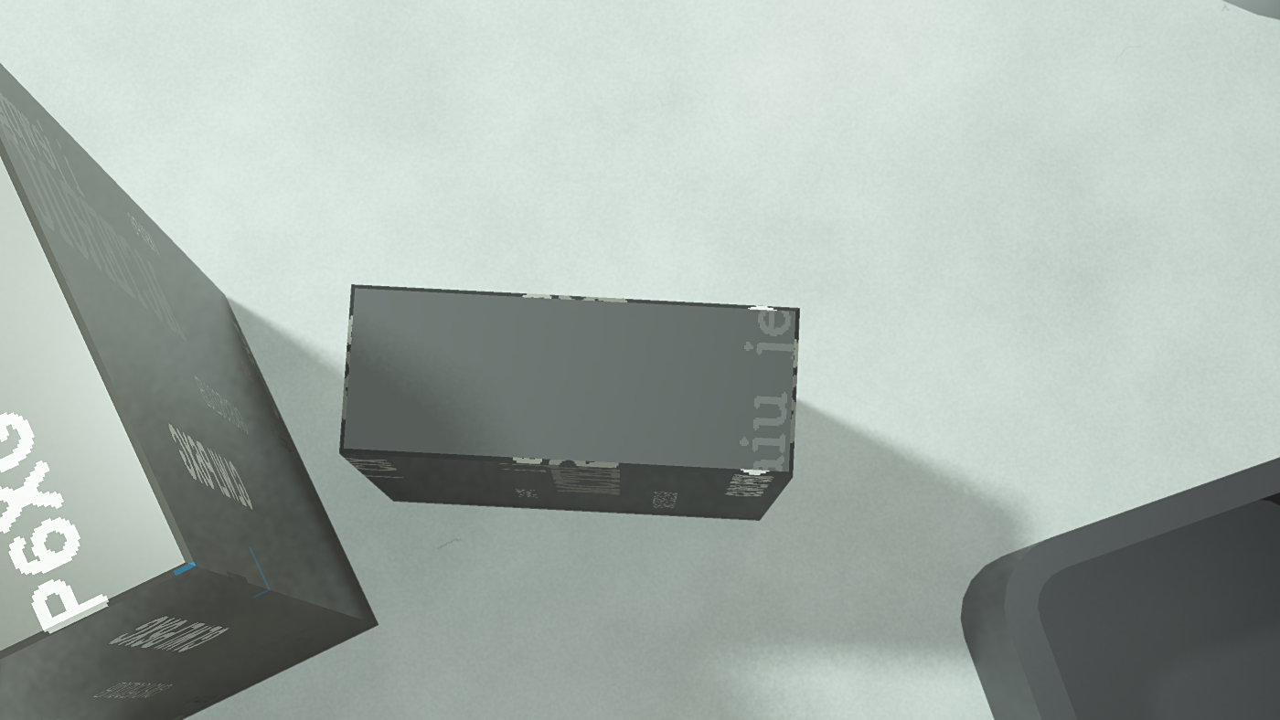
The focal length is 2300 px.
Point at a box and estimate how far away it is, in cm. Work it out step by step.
Pixel: (570, 401)
Edges: (344, 391), (795, 415)
Size in pixels = √((795 − 344)² + (415 − 391)²) = 452 px
Actual size ≈ 7.5 cm
Depth = focal length × actual size / size in pixels = 2300 × 7.5 / 452 = 38.2 cm
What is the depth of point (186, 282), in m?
0.409
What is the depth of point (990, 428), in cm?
47.3
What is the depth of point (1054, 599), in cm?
46.5
